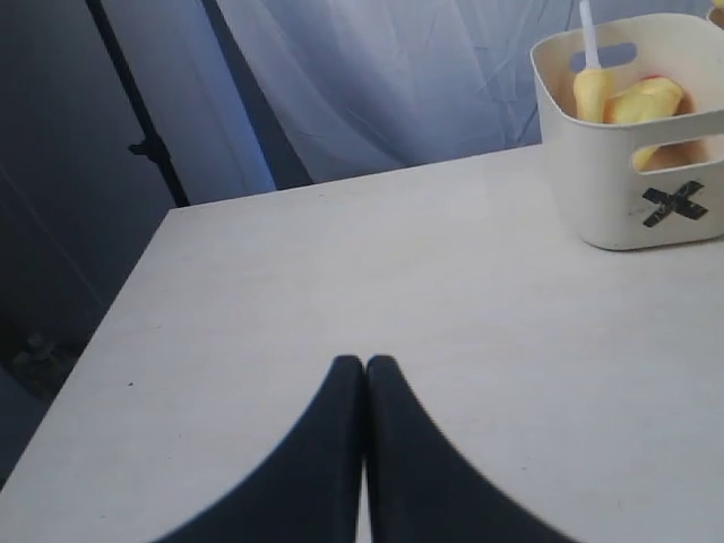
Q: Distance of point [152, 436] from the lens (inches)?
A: roughly 20.0 inches
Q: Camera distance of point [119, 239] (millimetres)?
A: roughly 1323 millimetres
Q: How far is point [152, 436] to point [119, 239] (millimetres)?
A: roughly 920 millimetres
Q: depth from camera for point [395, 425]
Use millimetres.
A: roughly 87 millimetres
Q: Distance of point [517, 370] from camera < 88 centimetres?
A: yes
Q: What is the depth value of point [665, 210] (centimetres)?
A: roughly 50.1 centimetres
